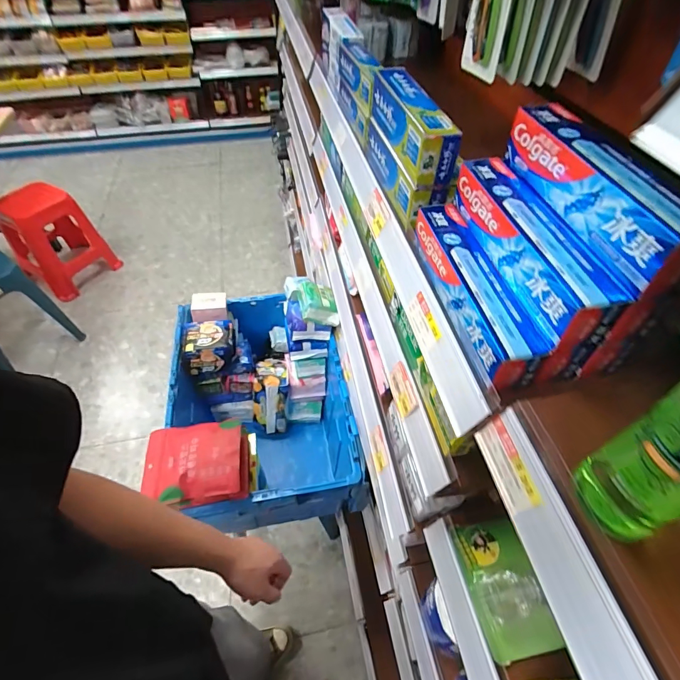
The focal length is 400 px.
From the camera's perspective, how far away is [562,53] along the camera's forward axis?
18.20 inches

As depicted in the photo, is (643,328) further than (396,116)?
No

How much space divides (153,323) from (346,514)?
1.457 metres

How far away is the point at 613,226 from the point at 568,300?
0.062 meters

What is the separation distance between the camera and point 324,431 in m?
1.217

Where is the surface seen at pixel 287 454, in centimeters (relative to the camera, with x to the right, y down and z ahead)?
(-14.9, 32.6, 115.5)

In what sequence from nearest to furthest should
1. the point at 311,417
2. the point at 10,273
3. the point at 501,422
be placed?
1. the point at 501,422
2. the point at 311,417
3. the point at 10,273

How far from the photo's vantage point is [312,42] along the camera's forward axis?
2.068 metres

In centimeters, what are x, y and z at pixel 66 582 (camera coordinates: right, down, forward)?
(-21.3, 18.9, 31.5)

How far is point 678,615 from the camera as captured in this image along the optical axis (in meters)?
0.229

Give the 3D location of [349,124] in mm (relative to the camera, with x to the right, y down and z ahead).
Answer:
(15, -361, 678)

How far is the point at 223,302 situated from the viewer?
1098 mm

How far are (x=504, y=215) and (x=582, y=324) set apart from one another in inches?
4.60

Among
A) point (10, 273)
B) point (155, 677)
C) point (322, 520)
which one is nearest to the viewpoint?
point (155, 677)

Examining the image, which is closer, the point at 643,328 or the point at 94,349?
the point at 643,328

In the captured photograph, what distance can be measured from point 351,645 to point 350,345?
0.956m

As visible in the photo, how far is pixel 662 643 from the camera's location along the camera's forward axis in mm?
228

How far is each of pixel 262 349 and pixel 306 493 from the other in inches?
23.61

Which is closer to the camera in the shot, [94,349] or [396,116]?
[396,116]

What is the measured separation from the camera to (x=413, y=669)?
32.25 inches

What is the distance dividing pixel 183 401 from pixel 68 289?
6.021 feet

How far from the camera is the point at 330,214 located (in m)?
1.041

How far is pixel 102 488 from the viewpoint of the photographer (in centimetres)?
45.3
